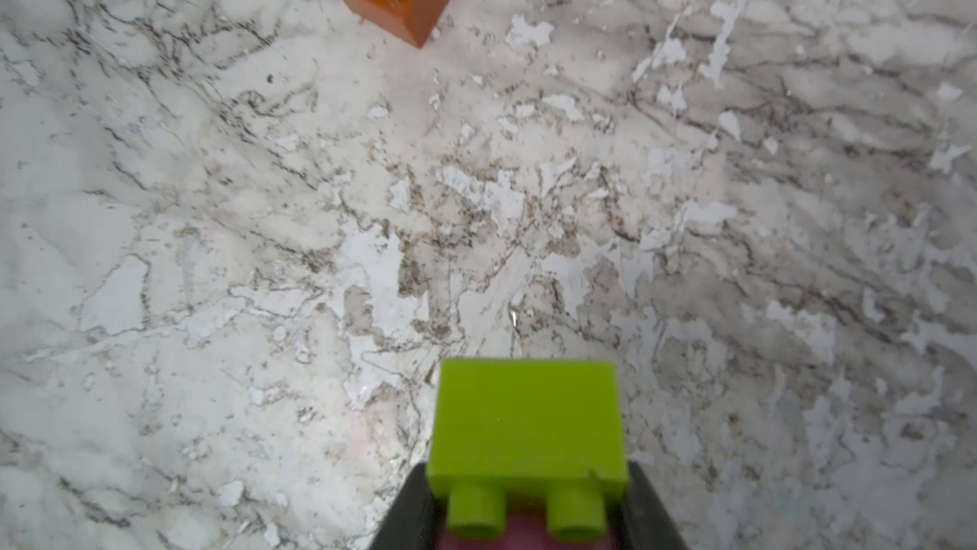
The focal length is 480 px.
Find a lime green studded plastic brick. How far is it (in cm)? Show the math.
Position in the image: (526, 425)
Opposite edges: (431, 448), (624, 452)
Apparent size = √((624 - 431)² + (452 - 448)²) = 193 px
Physical size ≈ 3.1 cm
Distance from the camera = focal length × physical size / apparent size = 480 × 3.1 / 193 = 7.7 cm
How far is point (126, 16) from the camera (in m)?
0.187
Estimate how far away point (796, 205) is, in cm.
14.9
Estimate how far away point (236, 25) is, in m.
0.181
